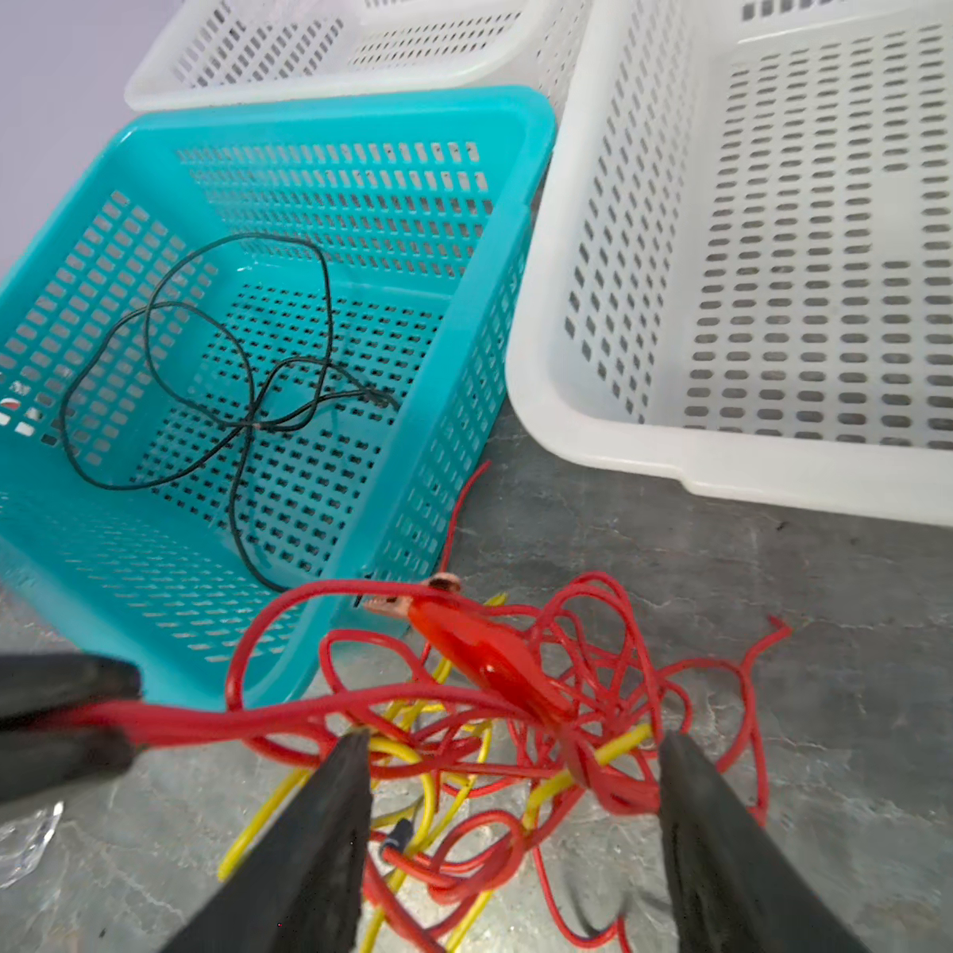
**Question:** Lateral offset direction of the white basket located at column 898, row 226 relative to the TCP: left or right?
**Answer:** The answer is right.

**Question:** End effector frame, image vertical: up or down toward the white basket located at column 898, row 226?
**Answer:** In the picture, up.

**Question:** how far in front of the tool tip is the white basket located at column 898, row 226, along the approach
No need to be exact.
**Answer:** About 0.21 metres along the axis.

**Question:** how much to move the arm left or right and up or down so it lines up with the teal basket located at column 401, row 180
No need to be exact.
**Answer:** Move the gripper 0.06 metres to the left and 0.08 metres up.

**Question:** In the direction the gripper is pointing, how far off is the teal basket located at column 401, row 180? No need to be exact.
**Answer:** It's 0.26 metres.

